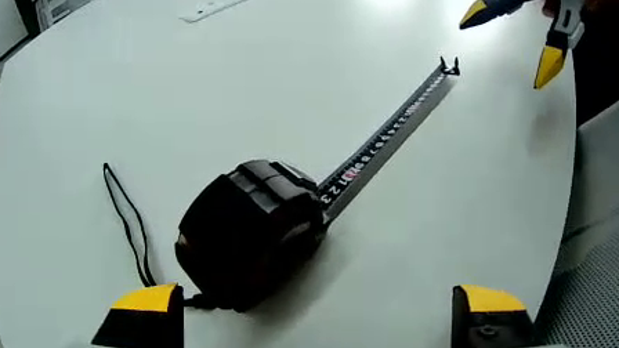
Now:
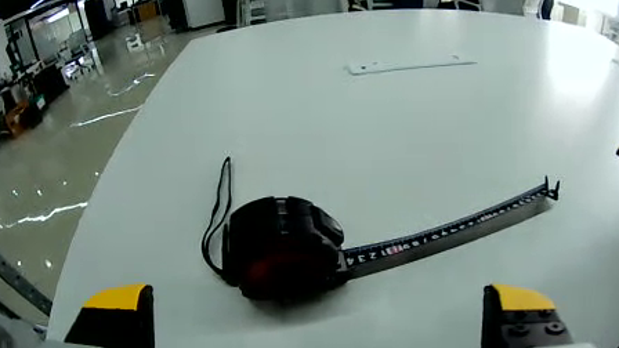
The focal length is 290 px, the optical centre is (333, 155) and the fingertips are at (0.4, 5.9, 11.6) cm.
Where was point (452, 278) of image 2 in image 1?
[413, 184]
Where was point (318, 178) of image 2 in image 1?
[222, 142]
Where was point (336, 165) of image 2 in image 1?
[227, 119]
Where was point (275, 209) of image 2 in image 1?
[238, 187]
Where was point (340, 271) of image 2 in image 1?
[325, 222]
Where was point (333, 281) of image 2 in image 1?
[320, 237]
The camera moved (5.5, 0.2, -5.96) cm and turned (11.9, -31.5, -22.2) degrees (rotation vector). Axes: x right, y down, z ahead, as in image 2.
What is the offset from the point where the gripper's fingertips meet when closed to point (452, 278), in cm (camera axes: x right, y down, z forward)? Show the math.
Same point in image 1: (413, 184)
Lens distortion: too large to triangulate
Depth ≈ 21.4 cm
Right of the camera ≈ 10.0 cm
Down from the camera ≈ 10.4 cm
Offset = (right, down, depth) − fingertips = (10.0, 10.4, 21.4) − (0.4, 5.9, 11.6) = (9.6, 4.5, 9.8) cm
If I closed now, would that point be between the fingertips? no
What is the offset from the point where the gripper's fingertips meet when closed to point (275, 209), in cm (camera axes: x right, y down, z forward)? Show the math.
Same point in image 1: (238, 187)
Lens distortion: small
With the camera's turn undone = (238, 187) rotated by (-11.9, 31.5, 22.2) degrees = (381, 240)
Disparity in x = 381 − 275 = 106 px
Pixels from centre = 381 − 333 = 48 px
Depth = (focal length × move right − pixels from centre × move ahead) ÷ disparity = (290 × 5.5 − 48 × (-5.96)) ÷ 106 = (1595 − (-286.08)) ÷ 106 = 1881.08 ÷ 106 = 17.7 cm
Right of the camera = (x − centre x) × depth ÷ focal length = (275 − 333) × 17.7 ÷ 290 = -3.5 cm
Down from the camera = (y − centre y) × depth ÷ focal length = (209 − 155) × 17.7 ÷ 290 = 3.3 cm
Offset = (right, down, depth) − fingertips = (-3.5, 3.3, 17.7) − (0.4, 5.9, 11.6) = (-3.9, -2.6, 6.1) cm
If I closed now, would that point be between the fingertips? no
